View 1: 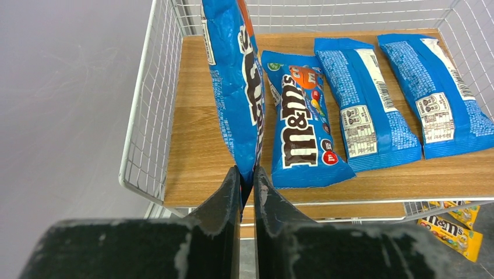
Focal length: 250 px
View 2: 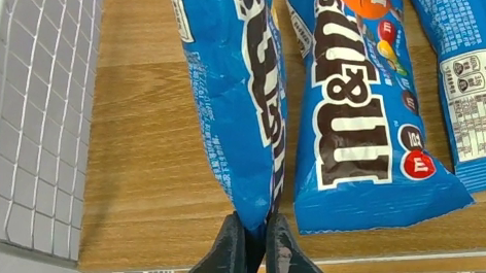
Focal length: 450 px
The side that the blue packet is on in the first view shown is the right.
